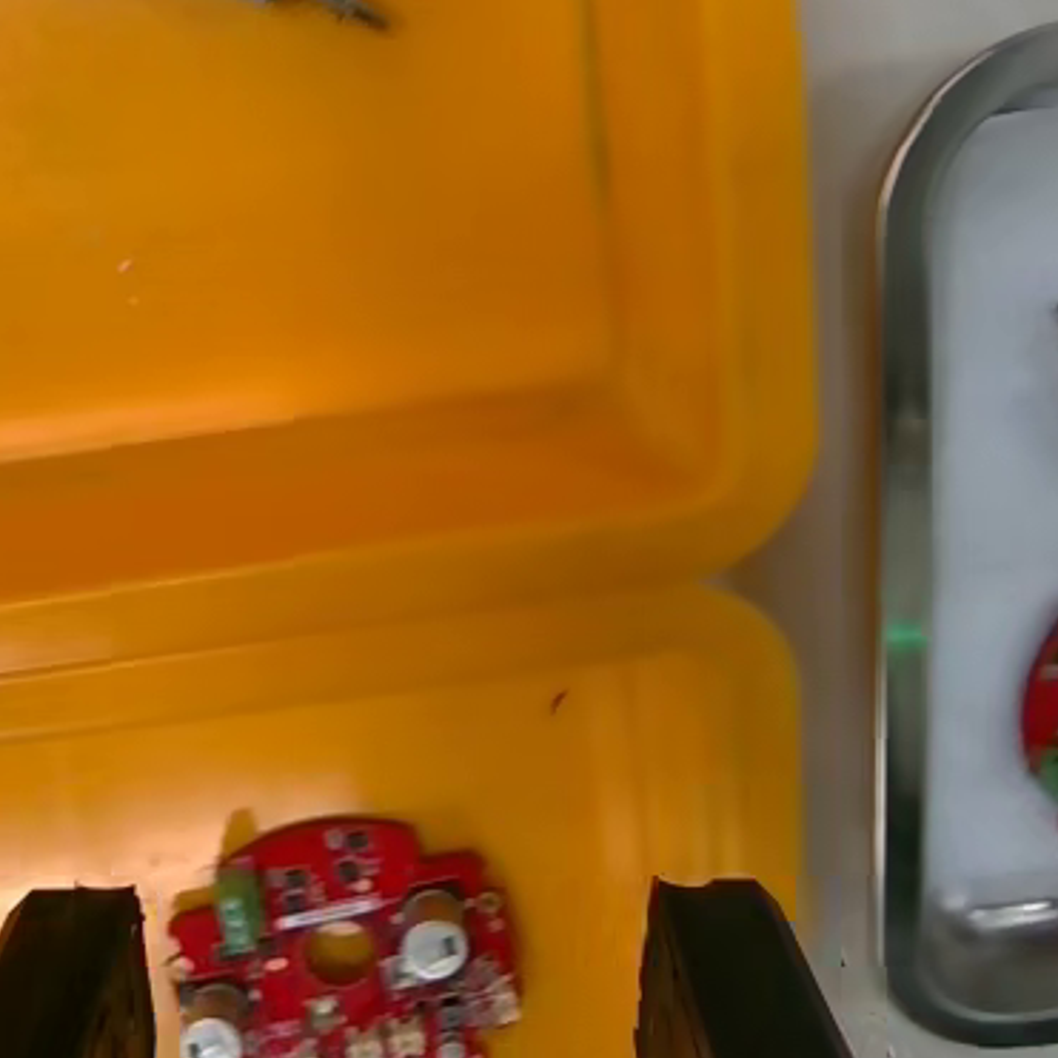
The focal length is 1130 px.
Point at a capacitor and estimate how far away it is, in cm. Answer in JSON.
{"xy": [432, 928], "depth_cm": 27.8}
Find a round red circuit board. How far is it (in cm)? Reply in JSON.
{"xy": [337, 973], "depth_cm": 30.1}
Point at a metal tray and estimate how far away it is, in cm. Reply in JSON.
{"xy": [959, 962], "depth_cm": 29.7}
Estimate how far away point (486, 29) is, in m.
0.24
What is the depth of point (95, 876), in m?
0.29
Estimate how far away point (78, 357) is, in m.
0.26
